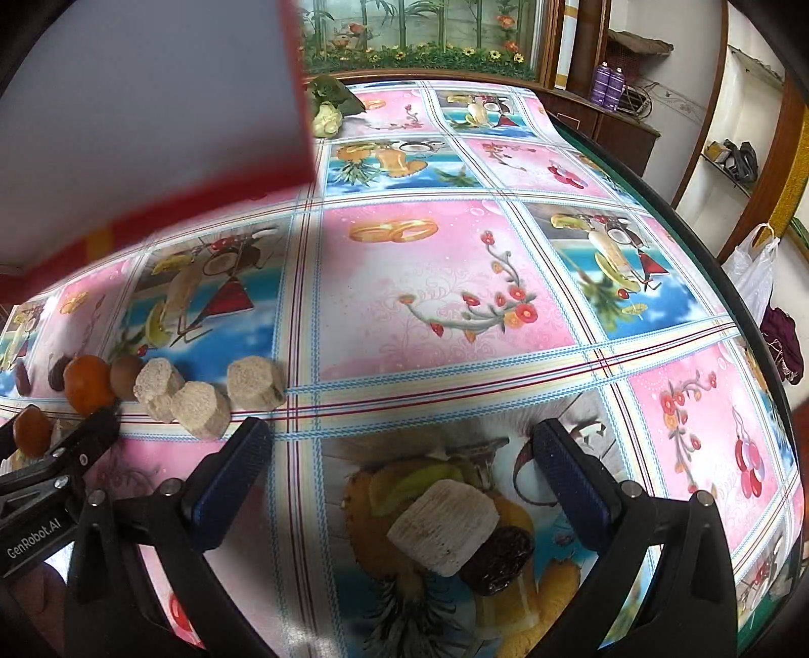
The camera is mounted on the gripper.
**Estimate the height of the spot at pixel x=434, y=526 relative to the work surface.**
about 2.3 cm

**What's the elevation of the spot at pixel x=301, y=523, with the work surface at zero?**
about 0.0 cm

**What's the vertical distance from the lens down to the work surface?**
about 11.4 cm

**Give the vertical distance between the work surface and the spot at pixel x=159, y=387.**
about 1.7 cm

